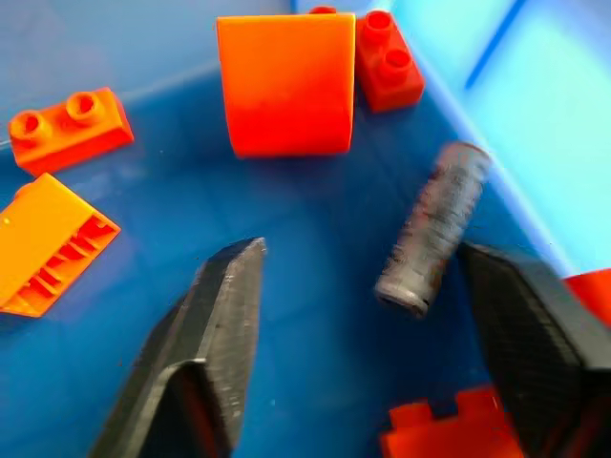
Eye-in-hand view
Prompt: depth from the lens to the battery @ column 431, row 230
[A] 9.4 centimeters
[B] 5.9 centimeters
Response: A

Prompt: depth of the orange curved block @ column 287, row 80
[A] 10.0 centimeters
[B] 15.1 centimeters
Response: A

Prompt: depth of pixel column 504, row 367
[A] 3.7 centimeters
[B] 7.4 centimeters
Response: B

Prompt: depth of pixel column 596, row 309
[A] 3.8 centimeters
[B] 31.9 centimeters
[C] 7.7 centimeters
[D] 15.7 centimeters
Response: C

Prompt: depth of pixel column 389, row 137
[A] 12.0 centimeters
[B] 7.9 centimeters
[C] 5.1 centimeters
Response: A

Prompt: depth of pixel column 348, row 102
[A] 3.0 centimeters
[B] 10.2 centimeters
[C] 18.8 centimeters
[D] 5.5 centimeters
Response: B

